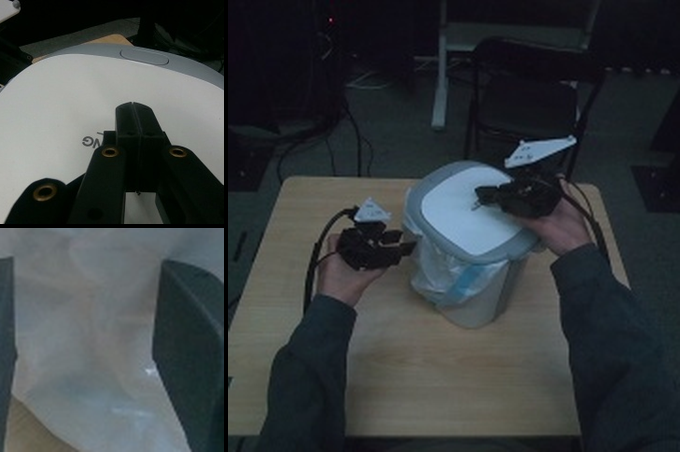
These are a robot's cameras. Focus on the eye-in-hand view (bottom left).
How far into the scene is the spot at (x=57, y=411), counting from the camera in cm? A rough figure will do. Tell me briefly.
Answer: The z-distance from the camera to the spot at (x=57, y=411) is 17 centimeters.
Measure how far the spot at (x=51, y=340) and the spot at (x=51, y=420) are from each other. Use cm. A rough figure will do. Tell me briefly.
Answer: The distance from the spot at (x=51, y=340) to the spot at (x=51, y=420) is 5 centimeters.
What's the camera's distance to the spot at (x=16, y=437) in cm? A rough figure will do. Tell me briefly.
Answer: The camera sees the spot at (x=16, y=437) at a depth of 24 centimeters.
Distance of the spot at (x=222, y=229) from camera < 4.3 centimeters?
Answer: No
